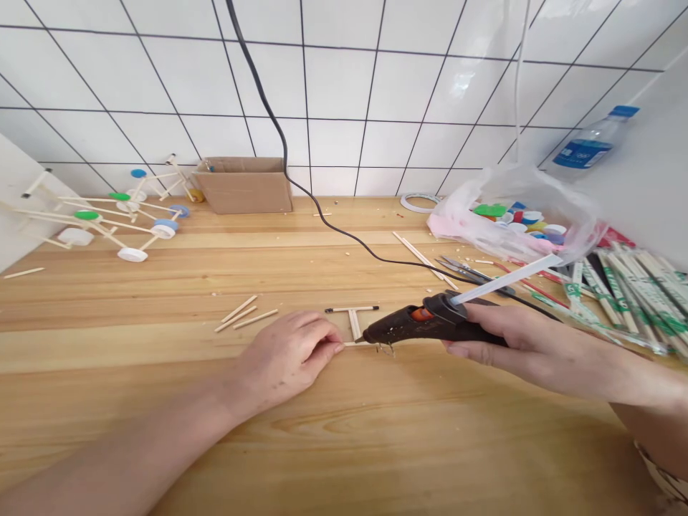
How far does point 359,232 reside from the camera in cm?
40.8

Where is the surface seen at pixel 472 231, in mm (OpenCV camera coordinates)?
(213, -59, 376)

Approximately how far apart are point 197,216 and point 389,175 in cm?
40.3

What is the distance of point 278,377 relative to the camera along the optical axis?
178 millimetres

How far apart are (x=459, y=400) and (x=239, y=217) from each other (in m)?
0.469

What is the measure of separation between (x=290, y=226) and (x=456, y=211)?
292mm

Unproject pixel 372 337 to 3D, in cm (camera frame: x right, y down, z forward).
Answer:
(2.7, 10.1, 21.5)

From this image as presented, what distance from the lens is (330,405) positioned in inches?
8.10

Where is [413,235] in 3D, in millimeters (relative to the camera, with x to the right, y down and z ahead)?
(127, -55, 413)

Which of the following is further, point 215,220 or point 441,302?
point 215,220

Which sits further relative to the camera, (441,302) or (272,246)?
(272,246)

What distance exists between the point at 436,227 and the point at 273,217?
12.01 inches

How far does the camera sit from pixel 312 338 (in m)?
0.200

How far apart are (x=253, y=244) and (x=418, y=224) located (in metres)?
0.310

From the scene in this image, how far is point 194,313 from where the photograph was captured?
265mm

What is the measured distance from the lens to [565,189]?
0.335 m

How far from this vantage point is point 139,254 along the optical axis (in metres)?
0.310

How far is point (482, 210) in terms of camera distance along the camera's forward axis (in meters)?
0.440

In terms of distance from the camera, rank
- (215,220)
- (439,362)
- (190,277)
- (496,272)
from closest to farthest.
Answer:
(439,362), (190,277), (496,272), (215,220)

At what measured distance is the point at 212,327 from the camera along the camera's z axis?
0.253 metres

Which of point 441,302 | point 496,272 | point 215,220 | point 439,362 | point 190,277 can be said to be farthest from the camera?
point 215,220

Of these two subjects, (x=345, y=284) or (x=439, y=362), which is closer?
(x=439, y=362)

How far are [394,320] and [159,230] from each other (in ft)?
1.292
